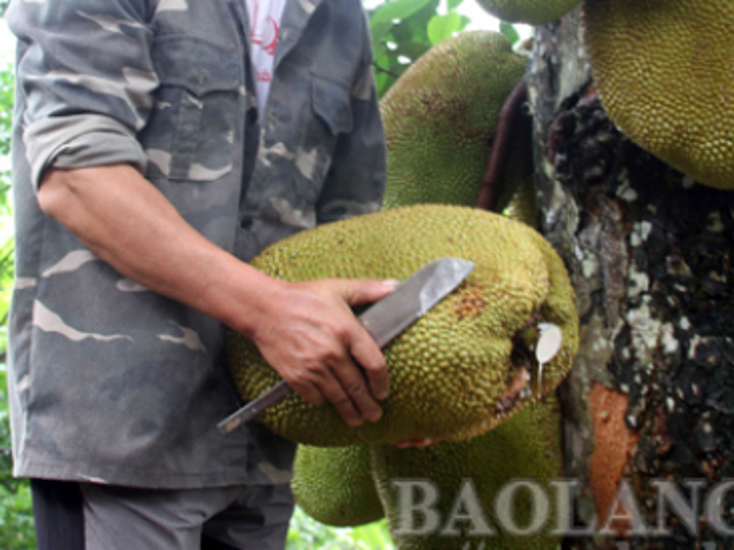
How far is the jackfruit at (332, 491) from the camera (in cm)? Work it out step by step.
Edge pixels: (291, 487), (377, 487)
True span ≈ 12.7 cm
Apparent span = 377 - 291 = 86 px
Focal length ≈ 1050 px
Distance = focal length × true span / apparent span = 1050 × 12.7 / 86 = 155.1 cm
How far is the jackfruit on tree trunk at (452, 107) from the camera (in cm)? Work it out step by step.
Edge pixels: (473, 31), (409, 205)
True span ≈ 29.8 cm
Apparent span = √((473 - 409)² + (205 - 31)²) = 185 px
Distance = focal length × true span / apparent span = 1050 × 29.8 / 185 = 169.1 cm
